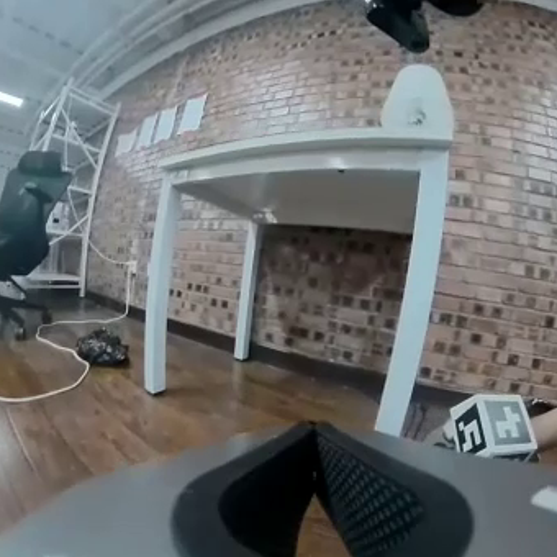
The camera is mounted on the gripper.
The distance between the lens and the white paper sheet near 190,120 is 140.3 centimetres.
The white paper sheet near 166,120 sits 150.3 centimetres from the camera.
